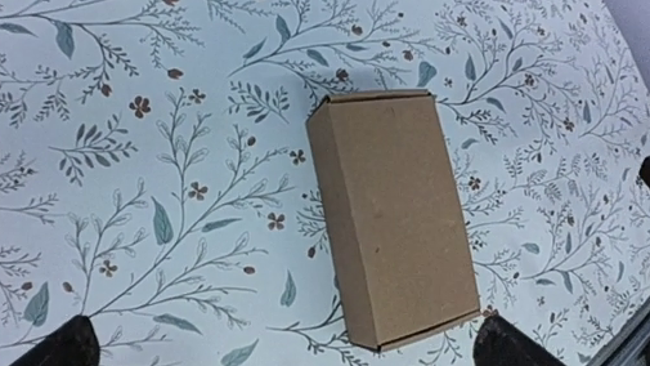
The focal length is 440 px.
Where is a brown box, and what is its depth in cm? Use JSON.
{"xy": [394, 218], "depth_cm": 29.5}
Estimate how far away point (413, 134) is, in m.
0.321
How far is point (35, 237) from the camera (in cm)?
27.3
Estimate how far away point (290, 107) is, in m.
0.360
